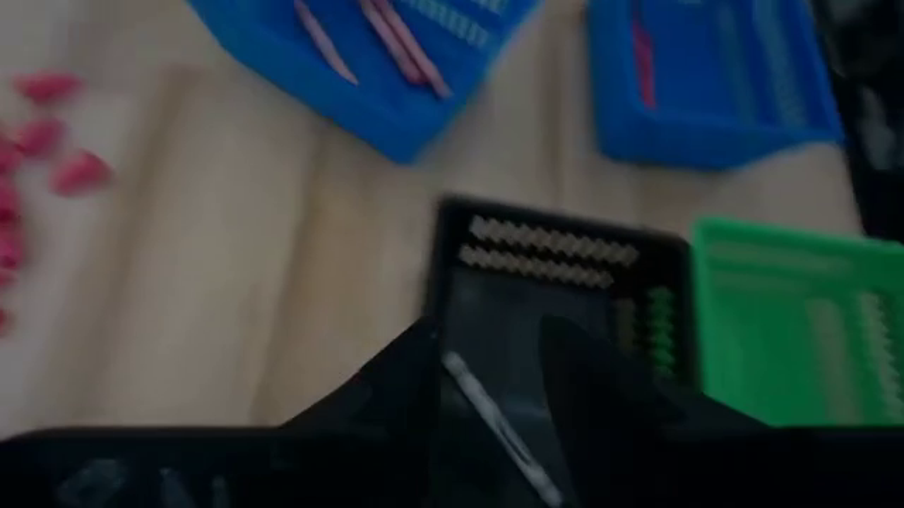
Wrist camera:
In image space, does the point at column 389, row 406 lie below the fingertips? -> Yep
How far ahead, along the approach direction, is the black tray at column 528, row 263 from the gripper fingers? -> 110 millimeters
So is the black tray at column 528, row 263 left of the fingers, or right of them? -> Right
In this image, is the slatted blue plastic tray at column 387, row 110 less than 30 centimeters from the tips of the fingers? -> Yep
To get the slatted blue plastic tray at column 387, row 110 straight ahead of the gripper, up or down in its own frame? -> Up
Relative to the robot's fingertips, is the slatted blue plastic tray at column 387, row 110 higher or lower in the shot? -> Higher
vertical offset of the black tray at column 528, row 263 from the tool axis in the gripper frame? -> 22 millimeters down
